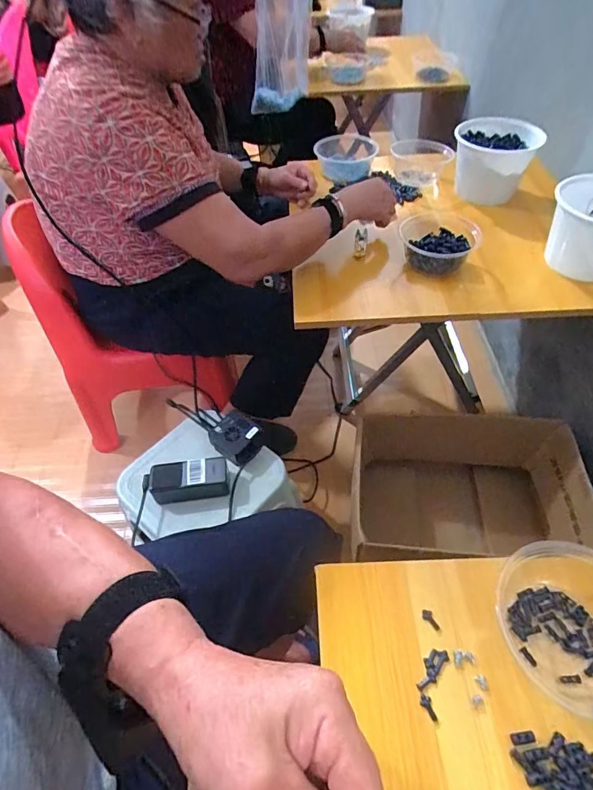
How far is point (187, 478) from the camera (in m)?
0.75
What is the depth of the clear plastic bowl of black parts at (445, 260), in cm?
79.9
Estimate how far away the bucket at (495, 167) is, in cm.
91.3
